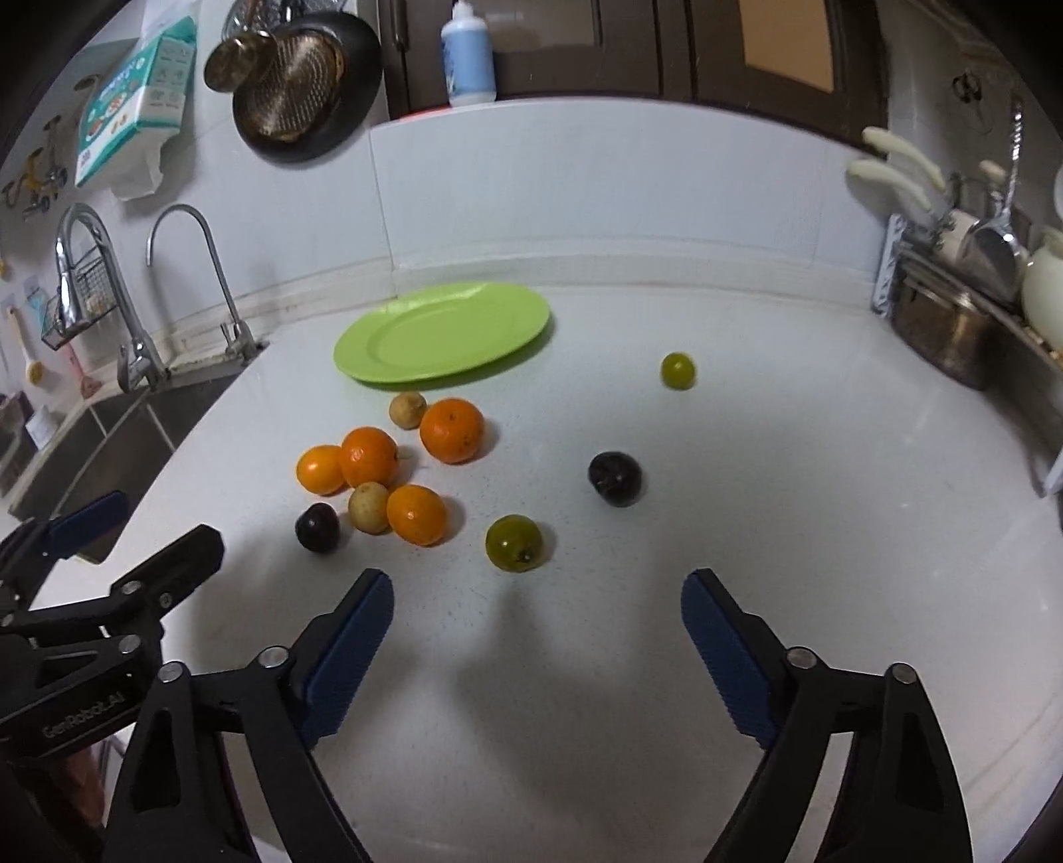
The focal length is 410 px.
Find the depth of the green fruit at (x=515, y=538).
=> Around 18.6cm
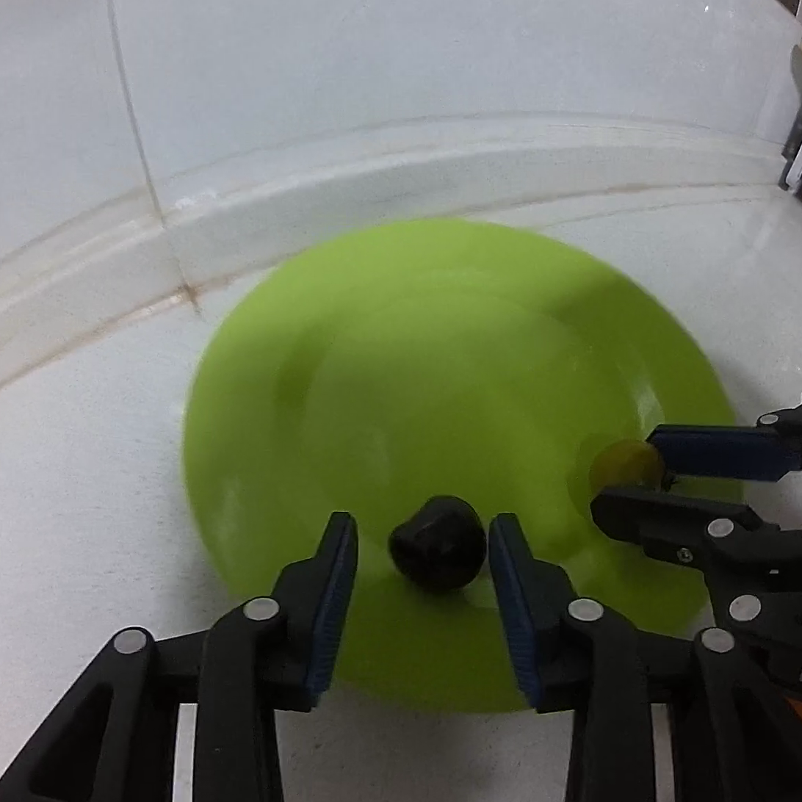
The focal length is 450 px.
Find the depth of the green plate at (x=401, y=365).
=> Around 18.4cm
